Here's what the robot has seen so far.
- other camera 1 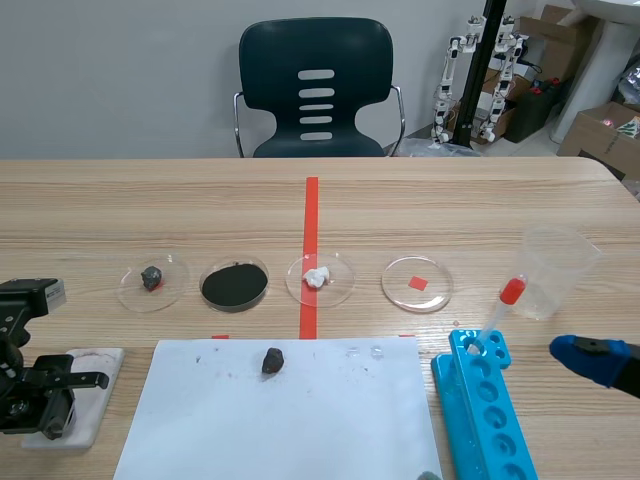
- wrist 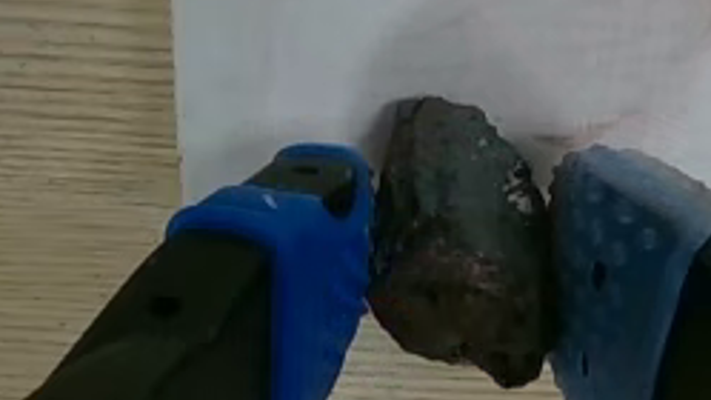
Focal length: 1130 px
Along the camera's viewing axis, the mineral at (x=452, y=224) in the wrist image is 12cm out.
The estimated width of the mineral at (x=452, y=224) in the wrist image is 2cm.
